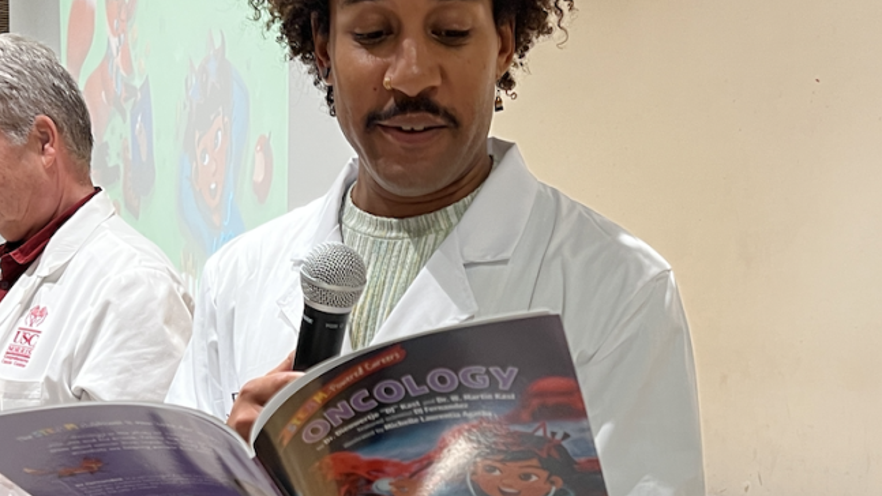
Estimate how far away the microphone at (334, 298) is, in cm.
95.6
